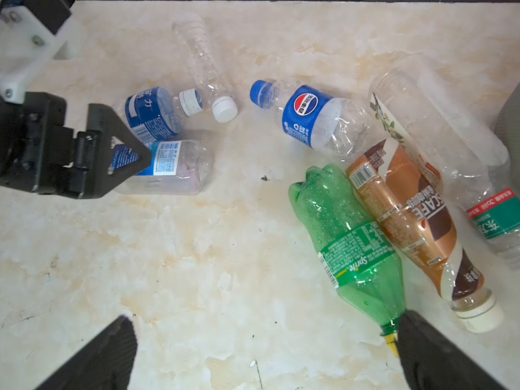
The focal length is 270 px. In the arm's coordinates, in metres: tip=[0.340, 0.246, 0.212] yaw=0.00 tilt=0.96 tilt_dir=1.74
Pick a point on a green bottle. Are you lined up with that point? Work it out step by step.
Green bottle: pixel (350, 236)
Spot straight below the gripper: (309, 323)
Offset right in the picture ≈ 0.045 m
Offset up in the picture ≈ 0.060 m
Picture right, in the arm's axes = (cos(yaw), sin(yaw)) = (cos(0.00), sin(0.00)) = (1.000, 0.000)
Picture up, in the arm's axes = (-sin(yaw), cos(yaw)) = (0.000, 1.000)
Move = offset right · picture right + offset up · picture up = 0.045 · (1.000, 0.000) + 0.060 · (0.000, 1.000) = (0.045, 0.060) m
Target = tip + move = (0.340, 0.246) + (0.045, 0.060) = (0.385, 0.306) m
Length of the move = √(0.045² + 0.060²) = 0.075 m
Lined up (within 0.02 m)? 0.075 ≥ 0.02, so no
